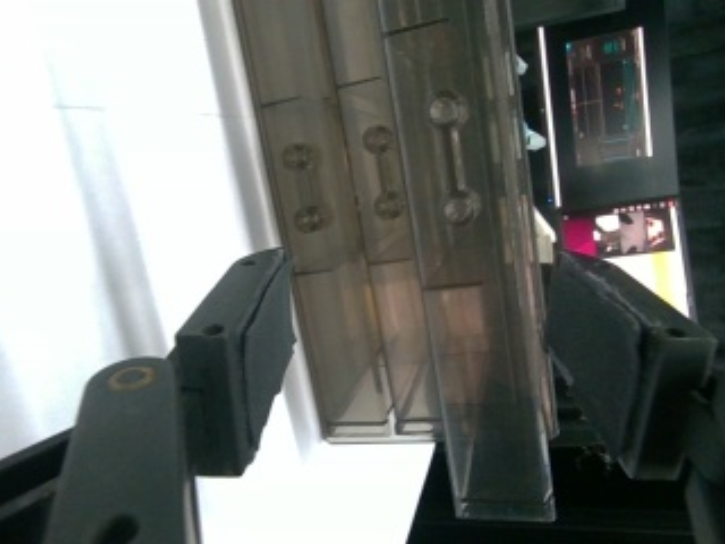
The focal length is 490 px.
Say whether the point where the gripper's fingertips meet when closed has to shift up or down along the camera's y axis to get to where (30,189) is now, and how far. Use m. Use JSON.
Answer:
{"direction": "up", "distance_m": 0.025}

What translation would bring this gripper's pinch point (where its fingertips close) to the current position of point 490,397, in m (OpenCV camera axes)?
(0.028, 0.033, 0.043)

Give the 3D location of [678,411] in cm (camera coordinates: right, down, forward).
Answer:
(4.6, 2.0, 7.0)

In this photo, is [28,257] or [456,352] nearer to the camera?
[28,257]

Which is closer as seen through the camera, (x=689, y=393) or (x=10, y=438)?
(x=689, y=393)

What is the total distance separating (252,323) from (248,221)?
0.404ft

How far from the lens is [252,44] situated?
0.647 ft

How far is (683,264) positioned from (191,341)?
1753mm

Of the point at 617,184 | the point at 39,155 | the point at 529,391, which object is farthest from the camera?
the point at 617,184

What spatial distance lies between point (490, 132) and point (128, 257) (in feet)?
0.347

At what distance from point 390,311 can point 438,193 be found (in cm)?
7.5

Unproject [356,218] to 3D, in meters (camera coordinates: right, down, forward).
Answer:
(-0.002, -0.022, 0.202)

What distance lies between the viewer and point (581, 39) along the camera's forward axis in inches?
57.84

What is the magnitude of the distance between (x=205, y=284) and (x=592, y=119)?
1.608m

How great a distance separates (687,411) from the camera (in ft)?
0.229

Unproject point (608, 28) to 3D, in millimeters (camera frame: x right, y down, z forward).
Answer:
(741, -733, 1445)

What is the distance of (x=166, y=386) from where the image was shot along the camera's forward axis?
0.063 metres

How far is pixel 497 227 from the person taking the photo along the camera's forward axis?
5.50 inches

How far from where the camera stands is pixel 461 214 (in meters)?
0.144

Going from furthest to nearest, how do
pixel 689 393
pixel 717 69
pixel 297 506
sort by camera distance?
pixel 717 69 > pixel 297 506 > pixel 689 393

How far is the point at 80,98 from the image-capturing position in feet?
0.416

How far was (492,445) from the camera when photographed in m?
0.157

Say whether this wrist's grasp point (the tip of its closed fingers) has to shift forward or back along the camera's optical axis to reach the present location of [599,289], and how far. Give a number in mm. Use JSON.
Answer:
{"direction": "back", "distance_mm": 28}

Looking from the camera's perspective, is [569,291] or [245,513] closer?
[569,291]

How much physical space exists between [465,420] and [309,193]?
0.347 feet

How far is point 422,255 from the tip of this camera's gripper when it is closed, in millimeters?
40

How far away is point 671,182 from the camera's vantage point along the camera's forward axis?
146.5 cm
